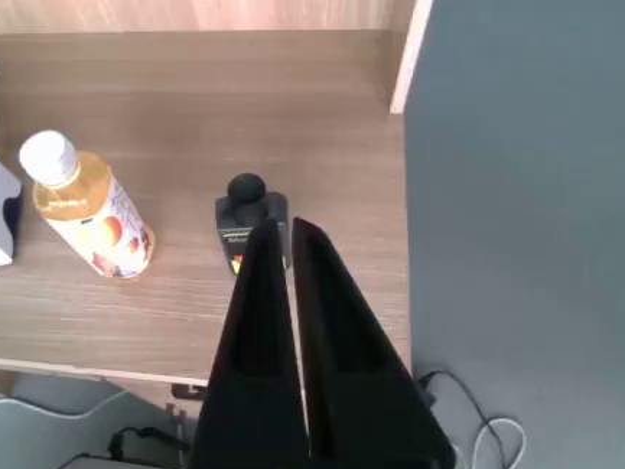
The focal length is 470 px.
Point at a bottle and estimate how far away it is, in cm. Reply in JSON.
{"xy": [82, 202], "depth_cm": 39.7}
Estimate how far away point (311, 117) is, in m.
0.59
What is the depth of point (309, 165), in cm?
56.2
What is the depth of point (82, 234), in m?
0.42
